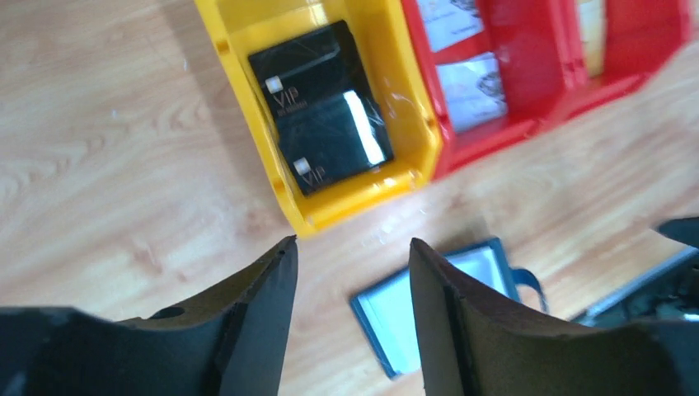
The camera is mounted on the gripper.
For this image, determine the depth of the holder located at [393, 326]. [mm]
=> Approx. 353 mm.
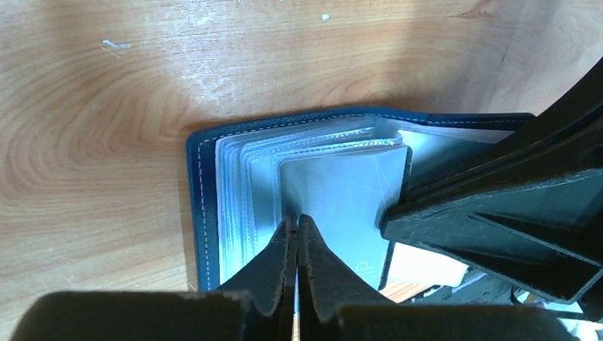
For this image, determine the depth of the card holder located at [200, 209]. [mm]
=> Approx. 136 mm.
